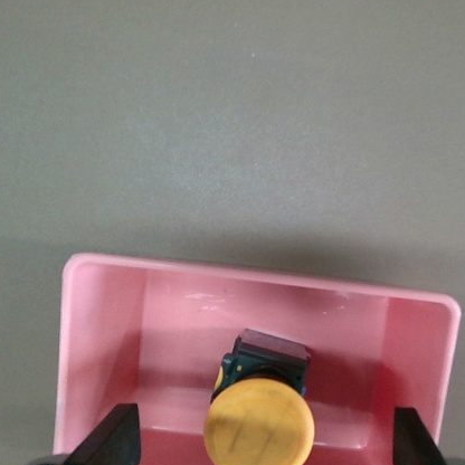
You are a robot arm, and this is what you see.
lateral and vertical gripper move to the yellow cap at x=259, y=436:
0.3 cm to the left and 0.0 cm down.
